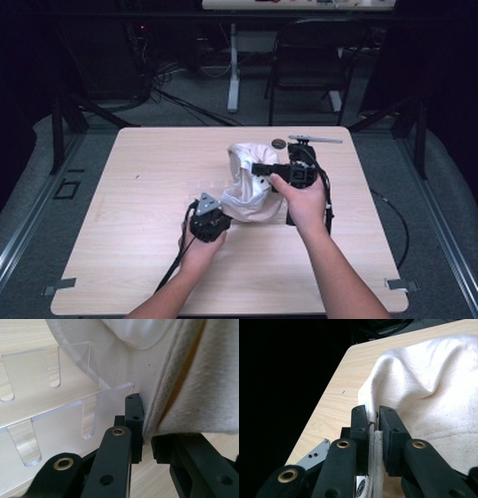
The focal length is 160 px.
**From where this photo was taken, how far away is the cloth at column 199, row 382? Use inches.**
2

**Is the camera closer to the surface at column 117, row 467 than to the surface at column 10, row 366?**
Yes.

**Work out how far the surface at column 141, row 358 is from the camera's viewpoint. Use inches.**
4

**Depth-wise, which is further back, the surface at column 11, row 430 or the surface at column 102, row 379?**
surface at column 102, row 379

